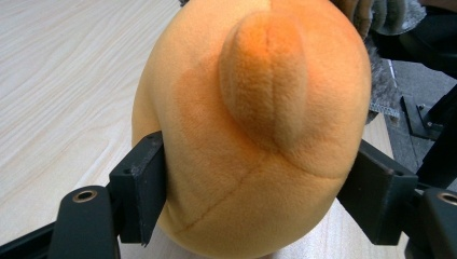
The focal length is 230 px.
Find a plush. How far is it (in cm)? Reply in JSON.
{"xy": [252, 96], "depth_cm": 5.8}
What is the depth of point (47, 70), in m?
0.248
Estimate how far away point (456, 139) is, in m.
0.351
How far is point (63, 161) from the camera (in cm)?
17.7
